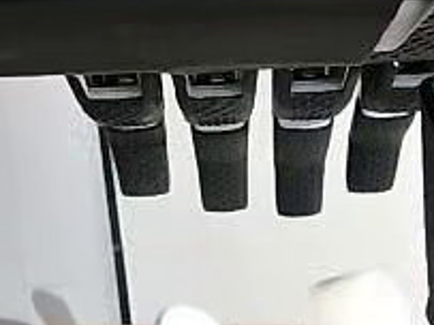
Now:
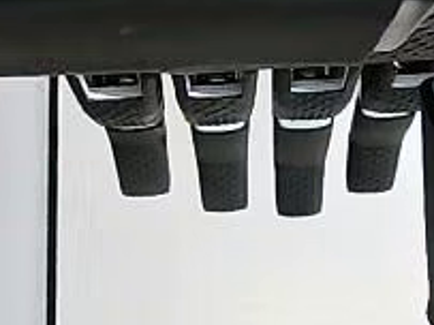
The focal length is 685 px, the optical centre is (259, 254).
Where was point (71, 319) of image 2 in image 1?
[136, 217]
